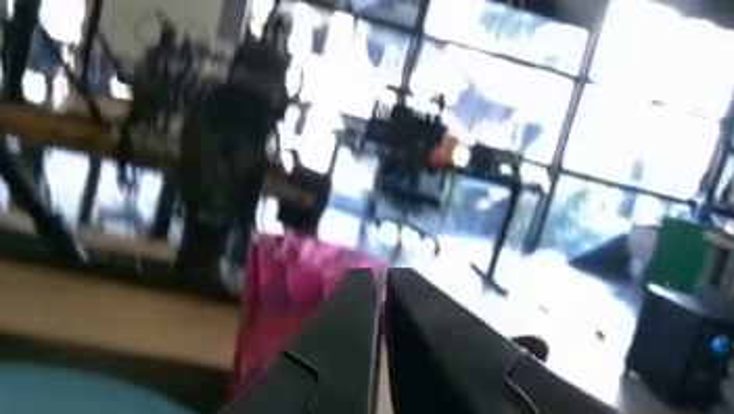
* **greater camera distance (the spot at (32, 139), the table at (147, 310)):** spot at (32, 139)
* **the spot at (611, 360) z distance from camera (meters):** 4.20
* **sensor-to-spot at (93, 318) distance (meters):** 0.64
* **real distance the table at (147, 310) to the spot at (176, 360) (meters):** 0.14
